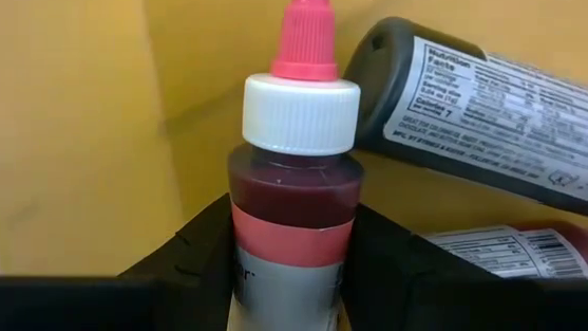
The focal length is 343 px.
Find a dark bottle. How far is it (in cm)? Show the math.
Pixel: (482, 109)
Endpoints: (456, 176), (492, 54)
Apparent span = sqrt((492 - 456)^2 + (176 - 54)^2) = 127 px
True span: about 3.1 cm
Depth = focal length * true span / apparent span = 343 * 3.1 / 127 = 8.4 cm
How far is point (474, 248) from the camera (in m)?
0.107
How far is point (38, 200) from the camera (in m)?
0.118
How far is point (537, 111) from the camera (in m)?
0.082
